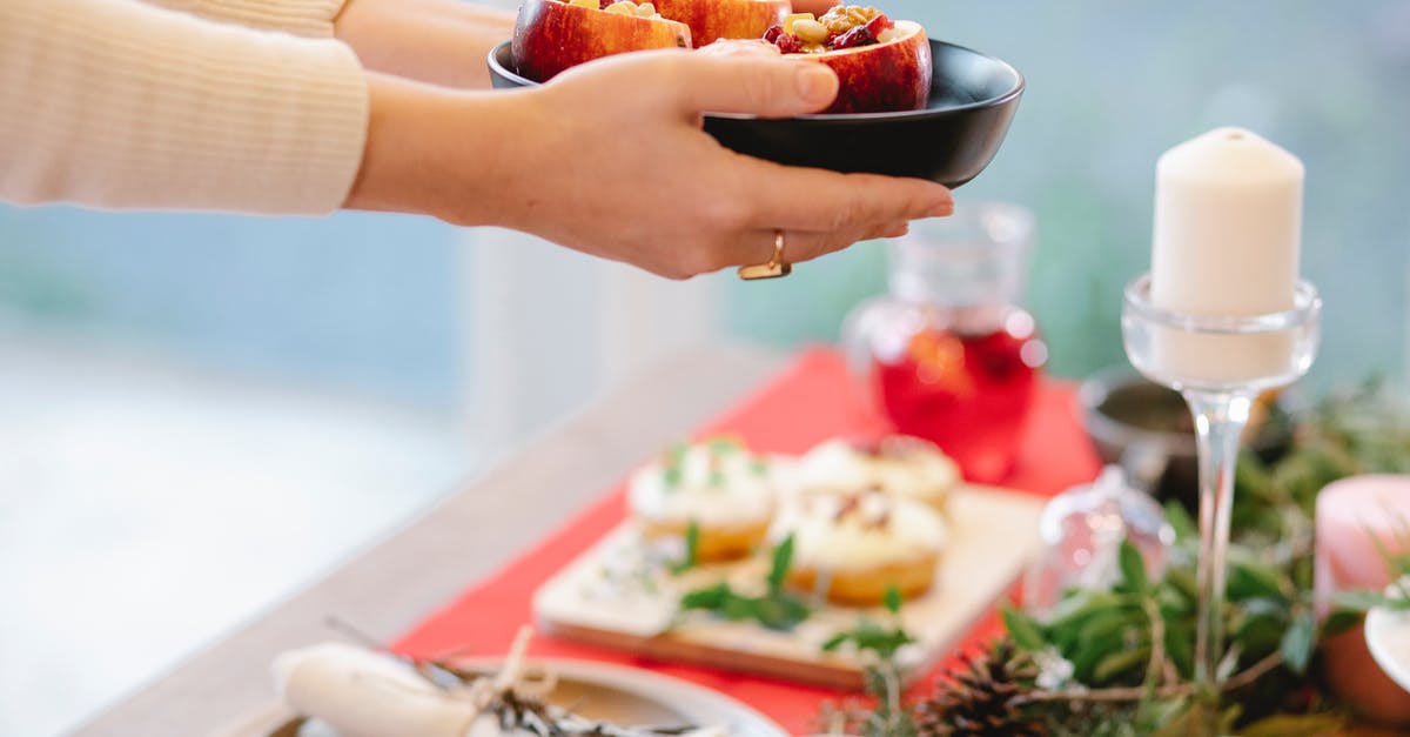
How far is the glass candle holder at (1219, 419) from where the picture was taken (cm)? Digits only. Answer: 113.5
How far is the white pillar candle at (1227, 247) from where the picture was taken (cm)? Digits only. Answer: 109.4
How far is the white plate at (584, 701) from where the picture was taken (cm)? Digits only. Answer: 119.2
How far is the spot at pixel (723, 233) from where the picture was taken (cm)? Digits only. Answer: 97.8
